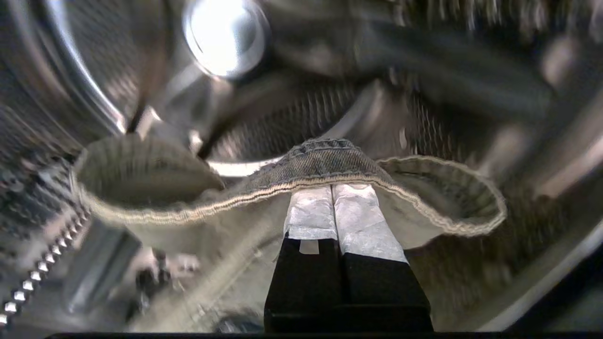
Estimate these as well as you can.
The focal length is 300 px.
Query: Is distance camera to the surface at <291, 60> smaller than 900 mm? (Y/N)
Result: Y
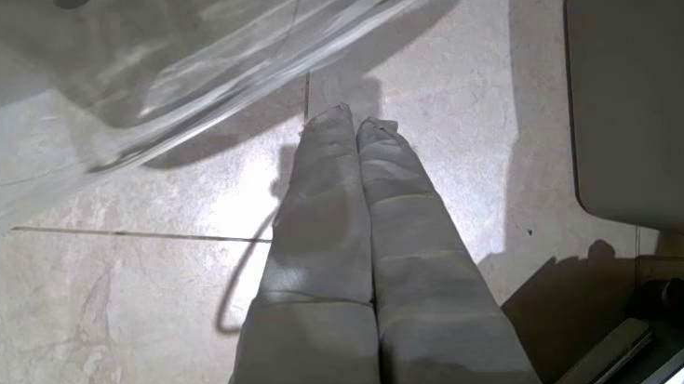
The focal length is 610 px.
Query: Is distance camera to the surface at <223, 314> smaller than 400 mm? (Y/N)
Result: N
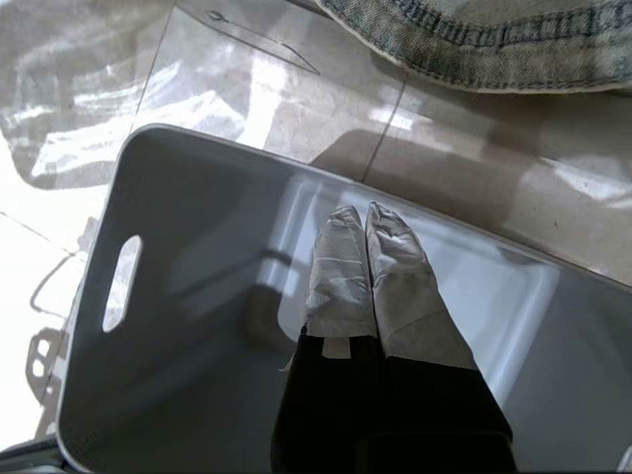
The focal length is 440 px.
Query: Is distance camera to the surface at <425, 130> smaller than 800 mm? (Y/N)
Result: Y
